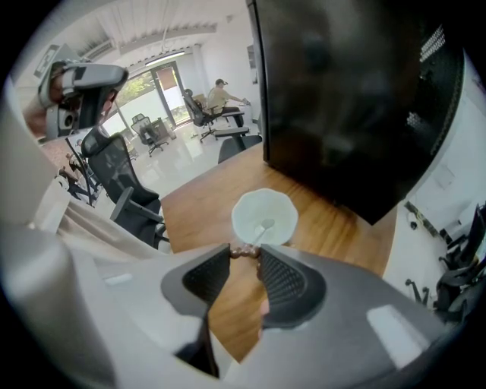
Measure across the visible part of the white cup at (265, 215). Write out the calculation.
True size ≈ 10.6 cm
Edges: (231, 217), (297, 215)
Size in pixels = √((297 − 231)² + (217 − 215)²) = 66 px
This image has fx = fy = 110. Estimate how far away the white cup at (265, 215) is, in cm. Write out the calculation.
Depth = focal length × true size / size in pixels = 110 × 10.6 / 66 = 17.7 cm
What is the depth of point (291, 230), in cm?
15.4
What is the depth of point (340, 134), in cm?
15.4
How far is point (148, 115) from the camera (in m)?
3.133
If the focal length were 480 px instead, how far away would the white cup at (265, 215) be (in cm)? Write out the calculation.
Depth = focal length × true size / size in pixels = 480 × 10.6 / 66 = 77.1 cm
